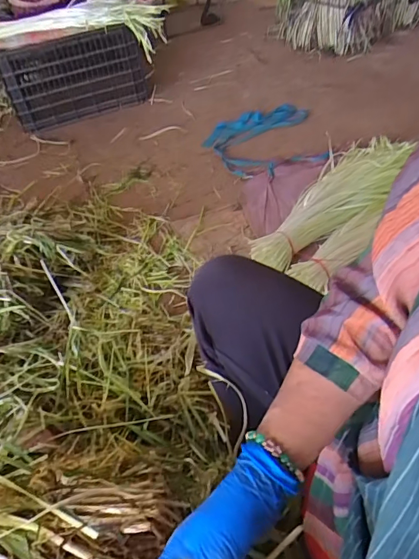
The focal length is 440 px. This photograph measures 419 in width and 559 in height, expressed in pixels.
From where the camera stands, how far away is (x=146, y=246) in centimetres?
114.3

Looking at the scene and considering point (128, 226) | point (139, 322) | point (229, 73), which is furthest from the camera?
point (229, 73)

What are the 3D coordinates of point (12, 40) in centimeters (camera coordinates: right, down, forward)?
(-59.4, -72.1, 132.8)

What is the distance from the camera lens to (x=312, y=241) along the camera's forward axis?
106.5cm

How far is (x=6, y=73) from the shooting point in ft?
4.43

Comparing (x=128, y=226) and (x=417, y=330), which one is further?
(x=128, y=226)

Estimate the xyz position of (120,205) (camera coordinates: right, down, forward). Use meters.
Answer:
(-0.255, -0.213, 1.267)

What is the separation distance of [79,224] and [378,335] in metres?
0.93

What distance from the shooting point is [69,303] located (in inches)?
40.16

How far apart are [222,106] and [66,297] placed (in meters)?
0.92

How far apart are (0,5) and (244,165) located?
1107 millimetres

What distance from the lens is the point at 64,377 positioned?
0.88m

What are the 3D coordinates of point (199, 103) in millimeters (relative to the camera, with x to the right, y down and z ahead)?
(-35, -629, 1575)

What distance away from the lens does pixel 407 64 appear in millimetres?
1433

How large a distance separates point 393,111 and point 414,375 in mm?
1357

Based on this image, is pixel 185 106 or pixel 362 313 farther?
pixel 185 106

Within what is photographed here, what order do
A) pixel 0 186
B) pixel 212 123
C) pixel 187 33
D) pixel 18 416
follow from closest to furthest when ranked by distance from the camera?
pixel 18 416, pixel 0 186, pixel 212 123, pixel 187 33

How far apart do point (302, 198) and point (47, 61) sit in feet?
3.14

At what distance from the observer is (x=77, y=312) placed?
100.0cm

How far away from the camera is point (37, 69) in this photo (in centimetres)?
143.3

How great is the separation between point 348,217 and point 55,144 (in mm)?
1021

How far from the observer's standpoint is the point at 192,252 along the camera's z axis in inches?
43.33

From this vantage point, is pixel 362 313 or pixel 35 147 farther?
pixel 35 147
